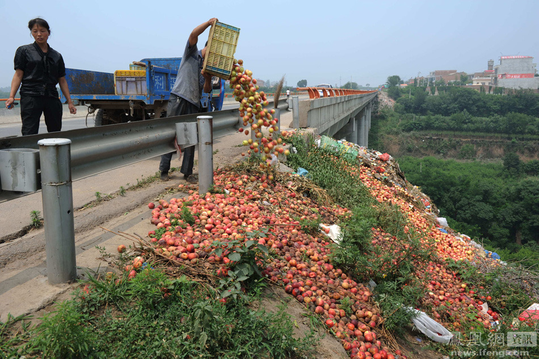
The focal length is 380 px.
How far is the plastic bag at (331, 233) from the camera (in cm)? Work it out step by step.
Opposite edges: (320, 223), (341, 240)
Real span ≈ 28.3 cm
Span in the image = √((341 − 320)² + (240 − 223)²) = 27 px
Distance = focal length × real span ÷ span in the image = 380 × 28.3 ÷ 27 = 398.3 cm
